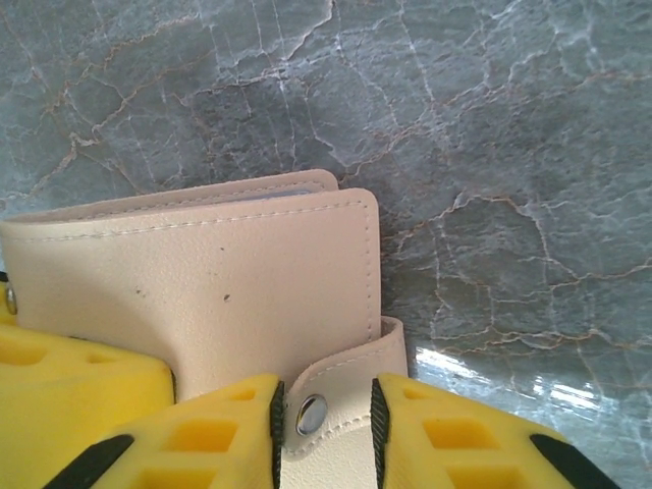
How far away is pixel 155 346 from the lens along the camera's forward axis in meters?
0.09

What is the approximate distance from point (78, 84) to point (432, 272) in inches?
5.30

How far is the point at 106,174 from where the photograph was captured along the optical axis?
0.465 ft

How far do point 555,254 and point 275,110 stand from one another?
81 millimetres

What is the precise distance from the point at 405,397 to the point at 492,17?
8.3 centimetres

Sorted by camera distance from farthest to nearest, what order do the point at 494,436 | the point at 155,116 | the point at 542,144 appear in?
the point at 155,116, the point at 542,144, the point at 494,436

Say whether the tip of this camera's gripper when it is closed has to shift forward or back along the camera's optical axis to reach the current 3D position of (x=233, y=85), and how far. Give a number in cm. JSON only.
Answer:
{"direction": "forward", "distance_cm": 2.2}

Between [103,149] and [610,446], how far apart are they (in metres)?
0.18

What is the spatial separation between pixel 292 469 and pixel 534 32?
0.386ft

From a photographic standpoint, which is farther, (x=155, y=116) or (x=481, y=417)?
(x=155, y=116)

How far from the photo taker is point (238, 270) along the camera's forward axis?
3.55 inches

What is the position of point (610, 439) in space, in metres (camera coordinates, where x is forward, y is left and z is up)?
(0.097, -0.069, -0.049)

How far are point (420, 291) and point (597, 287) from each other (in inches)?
1.61

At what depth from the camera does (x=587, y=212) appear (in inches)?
3.49

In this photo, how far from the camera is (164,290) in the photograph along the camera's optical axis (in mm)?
88

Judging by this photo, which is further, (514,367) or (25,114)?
(25,114)

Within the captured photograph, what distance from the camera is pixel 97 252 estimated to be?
8.3 centimetres

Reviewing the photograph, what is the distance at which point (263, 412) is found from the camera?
2.79 inches

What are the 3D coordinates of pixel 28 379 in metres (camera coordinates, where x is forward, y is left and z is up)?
(0.067, 0.051, -0.023)

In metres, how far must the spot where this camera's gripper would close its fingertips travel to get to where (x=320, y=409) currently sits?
0.005

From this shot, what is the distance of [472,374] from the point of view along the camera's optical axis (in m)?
0.11

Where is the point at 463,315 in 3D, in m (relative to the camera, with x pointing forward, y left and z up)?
(0.104, -0.035, -0.019)

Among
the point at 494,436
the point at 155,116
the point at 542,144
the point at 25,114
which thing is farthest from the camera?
the point at 25,114

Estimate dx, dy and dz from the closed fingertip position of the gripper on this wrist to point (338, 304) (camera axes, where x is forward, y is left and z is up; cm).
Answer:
(0.4, -0.2, 2.0)

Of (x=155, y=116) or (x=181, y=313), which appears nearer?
(x=181, y=313)

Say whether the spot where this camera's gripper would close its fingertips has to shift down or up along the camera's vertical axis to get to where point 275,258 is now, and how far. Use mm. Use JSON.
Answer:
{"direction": "up", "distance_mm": 31}

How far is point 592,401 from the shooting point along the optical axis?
0.317 ft
